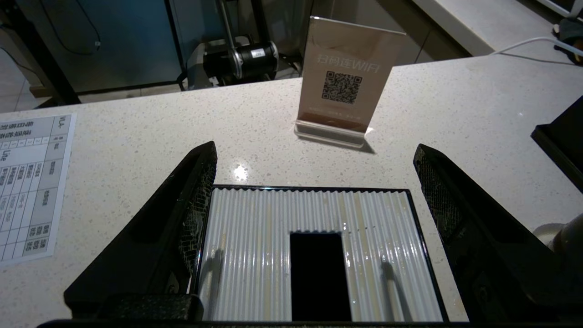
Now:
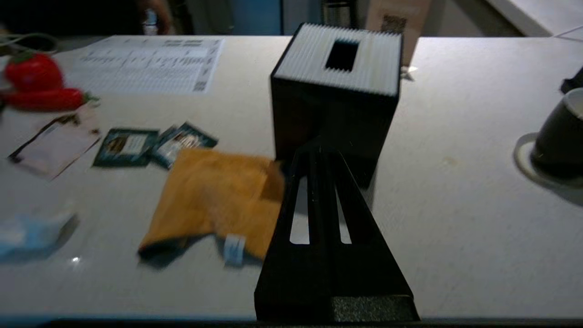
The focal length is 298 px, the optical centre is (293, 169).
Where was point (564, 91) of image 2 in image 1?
[541, 142]
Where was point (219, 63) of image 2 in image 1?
[71, 169]
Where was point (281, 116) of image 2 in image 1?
out of view
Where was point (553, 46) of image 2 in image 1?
[501, 68]
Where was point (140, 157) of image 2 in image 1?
out of view
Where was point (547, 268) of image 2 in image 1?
out of view
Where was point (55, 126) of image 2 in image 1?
out of view
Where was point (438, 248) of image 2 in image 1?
out of view
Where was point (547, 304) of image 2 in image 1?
out of view
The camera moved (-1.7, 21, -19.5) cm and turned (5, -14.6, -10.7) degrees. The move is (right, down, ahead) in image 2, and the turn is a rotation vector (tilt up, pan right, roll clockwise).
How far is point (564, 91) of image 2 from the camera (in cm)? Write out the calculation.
Same point in image 1: (541, 142)
Lens distortion: small
Without the rotation = (541, 142) rotated by (-5, 14.6, 10.7) degrees = (708, 234)
Shift in x = 708 - 564 = 144 px
Pixels from centre = 708 - 293 = 415 px
Depth = (focal length · move right - pixels from centre · move ahead) / shift = (298 · (-1.7) - 415 · (-19.5)) / 144 = (-506.6 - (-8092.5)) / 144 = 7585.9 / 144 = 52.7 cm
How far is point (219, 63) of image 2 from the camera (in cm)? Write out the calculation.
Same point in image 1: (71, 169)
Lens distortion: small
Without the rotation = (71, 169) rotated by (-5, 14.6, 10.7) degrees = (173, 164)
Shift in y = 164 - 63 = 101 px
Pixels from centre = 164 - 169 = -5 px
Depth = (focal length · move down - pixels from centre · move ahead) / shift = (298 · 21 - (-5) · (-19.5)) / 101 = (6258 - 97.5) / 101 = 6160.5 / 101 = 61.0 cm
